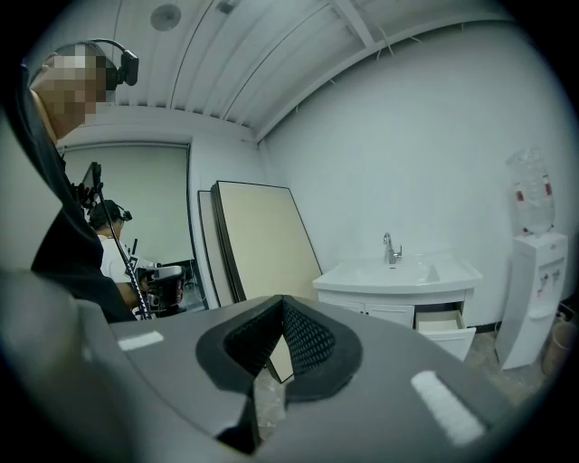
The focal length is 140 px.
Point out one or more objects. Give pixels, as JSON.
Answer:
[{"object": "open drawer", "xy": [442, 321]}]

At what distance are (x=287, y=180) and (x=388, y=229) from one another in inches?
51.88

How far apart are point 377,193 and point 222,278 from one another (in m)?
1.620

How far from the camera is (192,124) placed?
1301 mm

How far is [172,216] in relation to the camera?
4.275 ft

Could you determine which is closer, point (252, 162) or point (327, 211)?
point (327, 211)

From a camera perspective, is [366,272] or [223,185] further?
[223,185]

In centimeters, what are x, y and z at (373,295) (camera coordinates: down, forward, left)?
(39.8, 70.6, -53.4)

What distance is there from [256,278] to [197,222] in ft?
2.803

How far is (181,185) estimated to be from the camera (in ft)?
4.618

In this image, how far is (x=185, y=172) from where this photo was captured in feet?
4.784

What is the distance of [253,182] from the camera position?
1852mm

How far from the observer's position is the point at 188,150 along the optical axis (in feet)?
4.857

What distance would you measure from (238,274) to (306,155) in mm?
1462

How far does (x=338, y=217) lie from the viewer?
1.325 m

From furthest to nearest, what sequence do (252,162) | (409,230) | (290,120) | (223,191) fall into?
1. (252,162)
2. (290,120)
3. (223,191)
4. (409,230)

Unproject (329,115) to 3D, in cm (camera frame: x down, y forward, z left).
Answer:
(-127.6, 122.0, -49.1)

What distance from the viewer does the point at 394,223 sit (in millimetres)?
960
